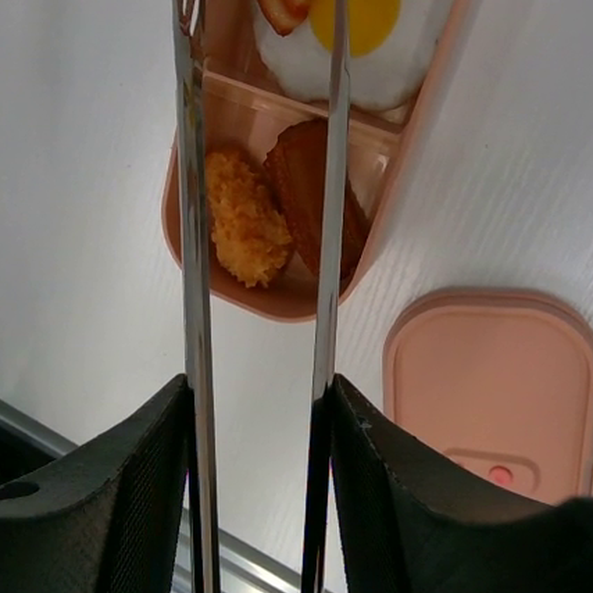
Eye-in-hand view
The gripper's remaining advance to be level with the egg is 162 millimeters.
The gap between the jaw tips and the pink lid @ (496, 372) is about 162 millimeters.
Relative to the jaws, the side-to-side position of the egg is 58 millimeters right.
